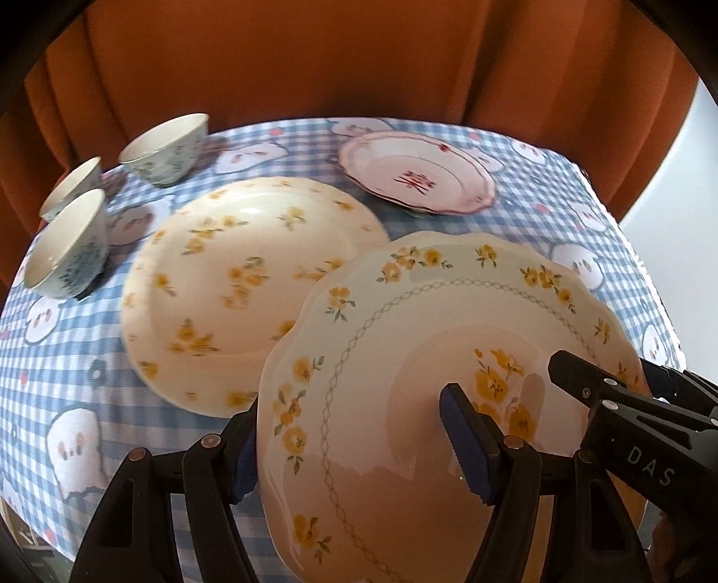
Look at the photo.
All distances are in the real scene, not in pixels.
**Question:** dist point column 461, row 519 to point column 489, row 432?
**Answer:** About 0.060 m

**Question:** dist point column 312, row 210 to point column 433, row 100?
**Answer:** About 0.355 m

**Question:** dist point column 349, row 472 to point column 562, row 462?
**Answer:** About 0.079 m

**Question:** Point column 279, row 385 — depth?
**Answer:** About 0.092 m

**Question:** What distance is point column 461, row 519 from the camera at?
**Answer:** About 0.095 m

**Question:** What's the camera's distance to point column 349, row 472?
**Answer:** About 0.096 m

